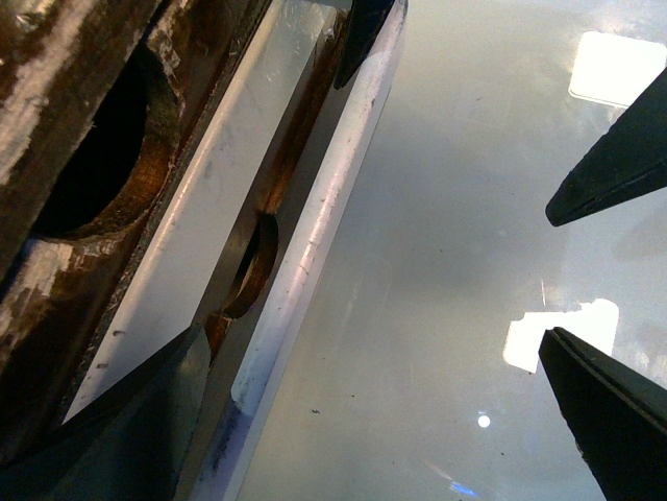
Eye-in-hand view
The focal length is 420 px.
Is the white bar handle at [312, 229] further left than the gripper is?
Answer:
yes
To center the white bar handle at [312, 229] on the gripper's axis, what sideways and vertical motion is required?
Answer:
left by 15 millimeters / up by 22 millimeters
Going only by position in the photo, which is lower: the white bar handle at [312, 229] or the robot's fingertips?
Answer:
the robot's fingertips
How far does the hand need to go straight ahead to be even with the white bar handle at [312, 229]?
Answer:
about 11 millimeters
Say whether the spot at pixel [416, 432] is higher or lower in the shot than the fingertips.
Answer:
lower
